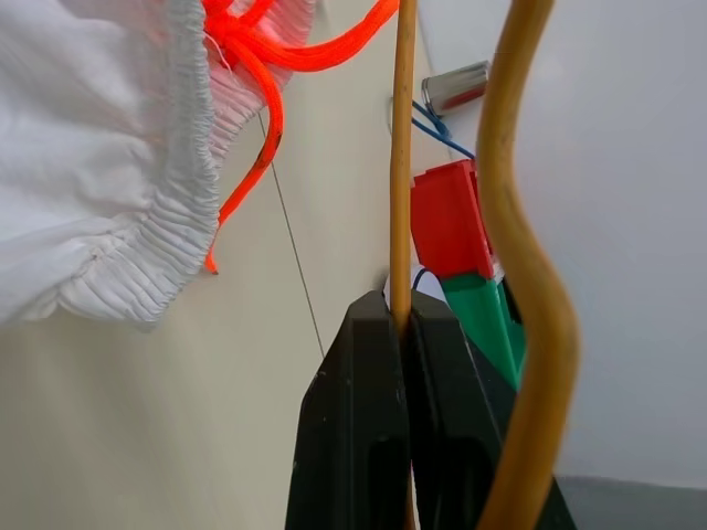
Query: How far is the spot at (440, 189) from where the picture was taken?
Result: ~44 cm
Query: What's the depth of the spot at (433, 394) in this frame?
Result: ~6 cm
Query: how far is the spot at (185, 430) from the spot at (433, 394) in real life
Result: ~18 cm
Query: I need the actual distance from the spot at (291, 327) to the spot at (220, 407), not the on-screen one.
Result: ~7 cm
Query: what is the distance from camera to the spot at (185, 430) minus the distance to the spot at (24, 417)
Result: ~6 cm
